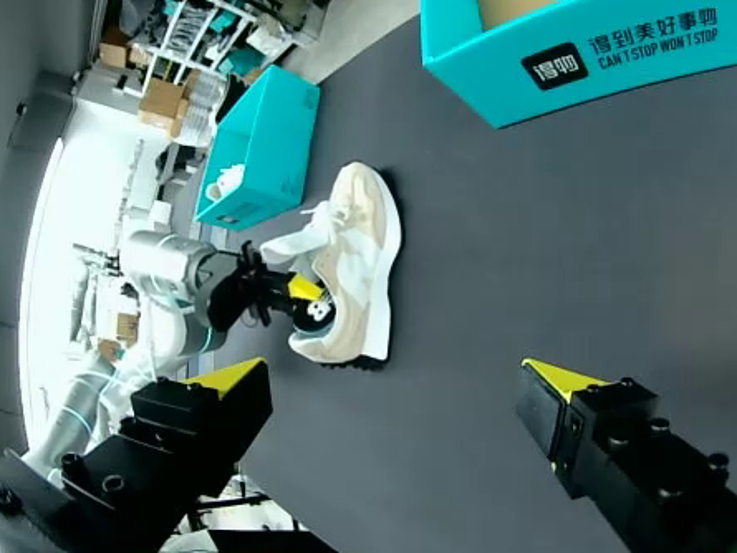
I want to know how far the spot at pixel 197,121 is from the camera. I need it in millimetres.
Maybe 2454 mm.
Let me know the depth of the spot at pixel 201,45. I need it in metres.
The camera is 3.030 m from the spot at pixel 201,45.
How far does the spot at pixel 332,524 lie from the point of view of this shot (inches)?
Approximately 19.7 in.
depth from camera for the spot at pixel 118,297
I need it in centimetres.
Around 366.6 cm.
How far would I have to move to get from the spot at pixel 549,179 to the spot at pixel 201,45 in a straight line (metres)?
I get 4.287 m.
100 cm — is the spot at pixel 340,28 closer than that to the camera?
No
